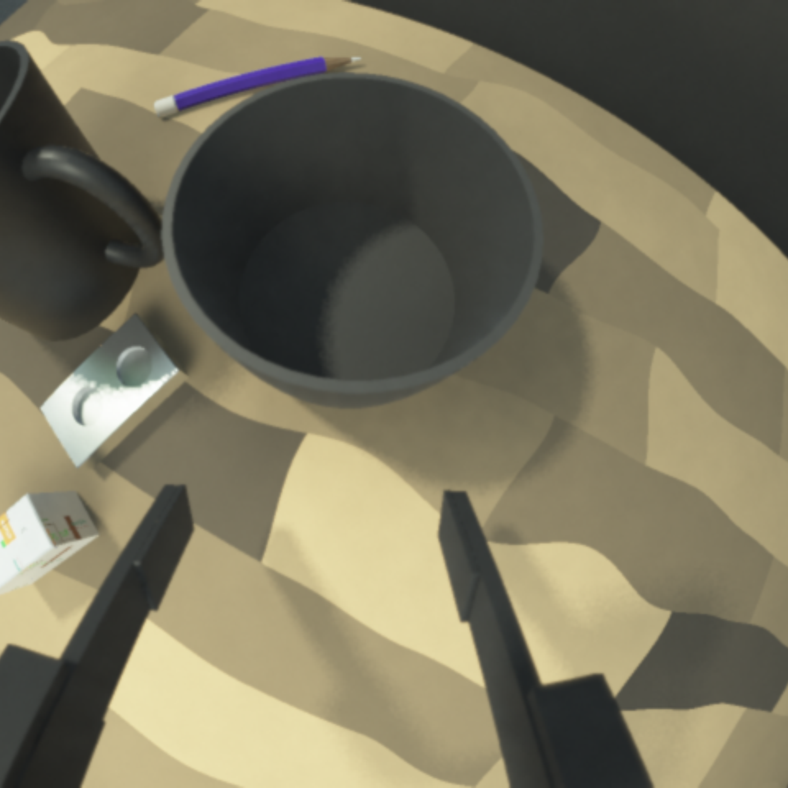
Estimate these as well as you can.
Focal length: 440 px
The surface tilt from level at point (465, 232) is 84°.
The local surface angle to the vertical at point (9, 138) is 0°.
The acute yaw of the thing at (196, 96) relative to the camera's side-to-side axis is 19°.
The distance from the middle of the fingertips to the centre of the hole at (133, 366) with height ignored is 0.092 meters.
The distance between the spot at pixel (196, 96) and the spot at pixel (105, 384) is 0.165 meters.
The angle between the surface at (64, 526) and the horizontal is 90°.
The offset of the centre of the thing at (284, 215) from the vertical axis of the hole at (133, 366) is 0.094 meters.
